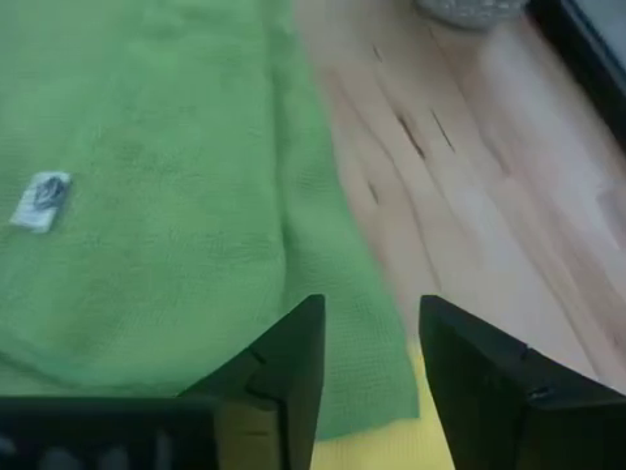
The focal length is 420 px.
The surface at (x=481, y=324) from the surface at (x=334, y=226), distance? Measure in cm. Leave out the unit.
10.5
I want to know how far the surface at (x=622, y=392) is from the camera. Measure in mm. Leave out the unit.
188
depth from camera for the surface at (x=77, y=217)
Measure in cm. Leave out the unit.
15.8
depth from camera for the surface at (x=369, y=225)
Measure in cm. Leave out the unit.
19.1
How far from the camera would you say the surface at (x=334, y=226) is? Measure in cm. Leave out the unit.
18.4
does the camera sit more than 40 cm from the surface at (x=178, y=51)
No
